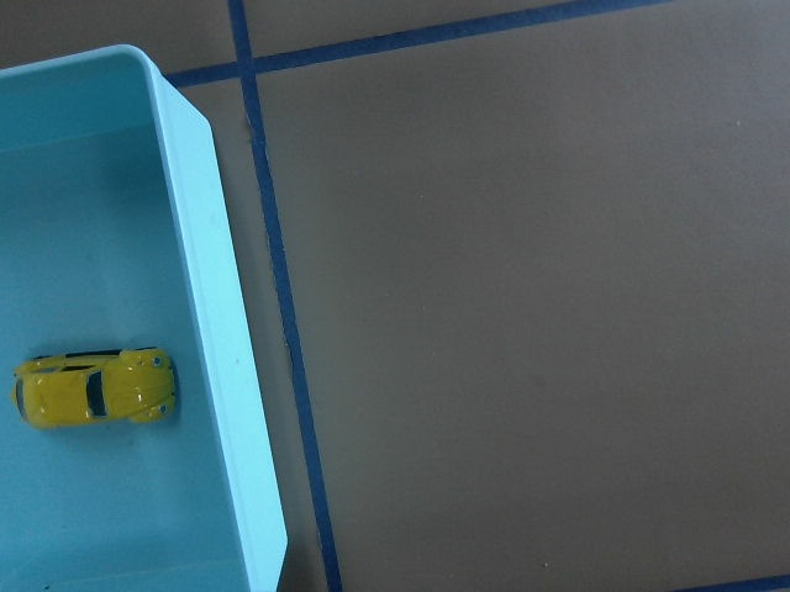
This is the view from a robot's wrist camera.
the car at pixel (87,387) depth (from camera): 35.6 cm.
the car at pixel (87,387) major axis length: 10.3 cm.
